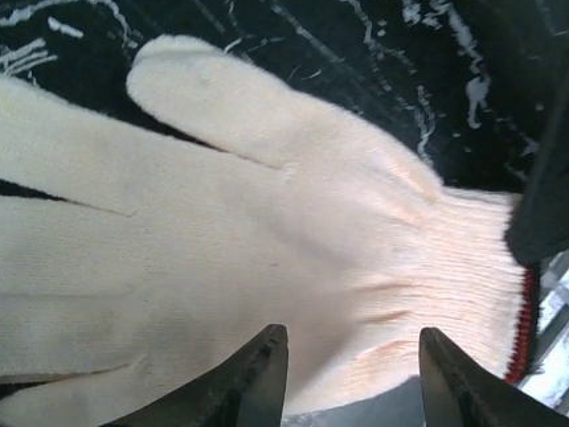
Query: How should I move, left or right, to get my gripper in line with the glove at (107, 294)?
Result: left
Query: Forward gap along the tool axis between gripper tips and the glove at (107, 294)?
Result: 2.0cm
